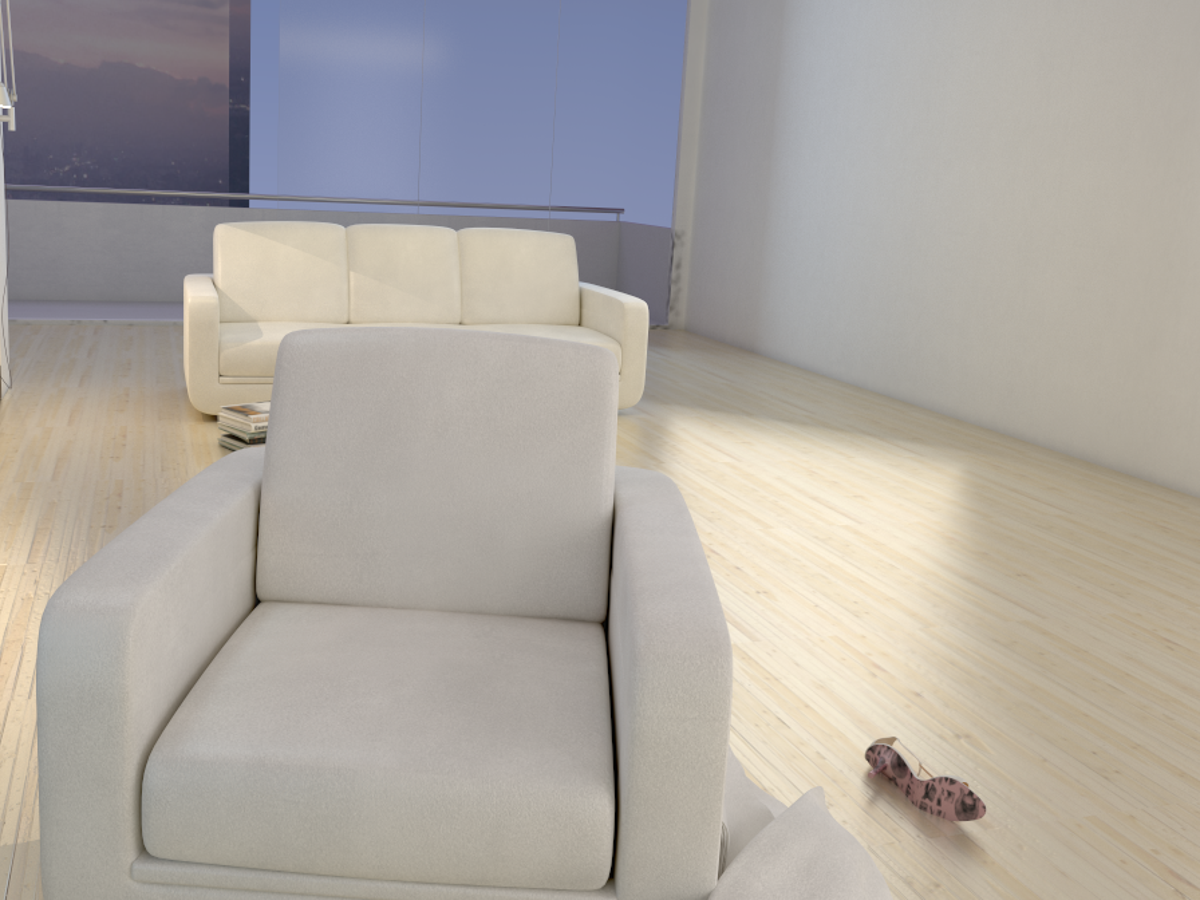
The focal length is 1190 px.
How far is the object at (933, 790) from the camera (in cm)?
228.7
